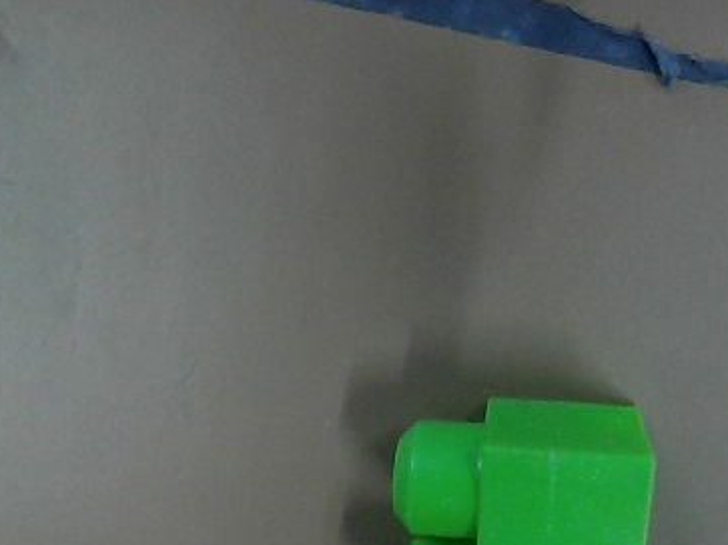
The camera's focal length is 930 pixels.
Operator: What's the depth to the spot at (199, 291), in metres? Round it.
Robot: 0.23
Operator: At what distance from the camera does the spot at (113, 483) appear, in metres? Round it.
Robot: 0.25
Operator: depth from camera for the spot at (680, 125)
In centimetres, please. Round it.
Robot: 21
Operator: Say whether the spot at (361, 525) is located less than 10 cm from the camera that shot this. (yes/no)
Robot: No
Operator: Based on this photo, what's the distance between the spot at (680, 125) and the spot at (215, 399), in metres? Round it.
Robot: 0.13
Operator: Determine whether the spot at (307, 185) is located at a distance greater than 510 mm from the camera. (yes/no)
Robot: No
